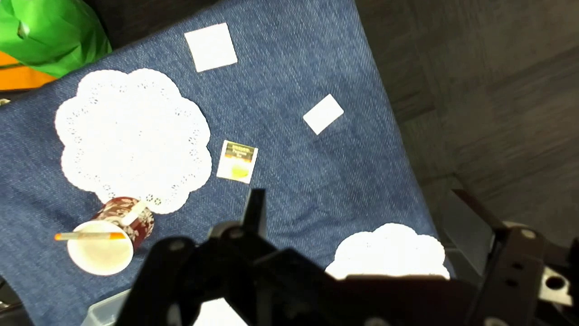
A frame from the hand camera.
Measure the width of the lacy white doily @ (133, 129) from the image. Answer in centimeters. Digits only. 23.0
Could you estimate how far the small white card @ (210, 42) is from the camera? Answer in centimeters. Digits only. 49.6
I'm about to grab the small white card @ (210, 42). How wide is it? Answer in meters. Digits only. 0.064
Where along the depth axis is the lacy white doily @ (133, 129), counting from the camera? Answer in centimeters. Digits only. 53.0
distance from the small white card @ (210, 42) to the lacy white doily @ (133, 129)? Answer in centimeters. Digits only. 18.5
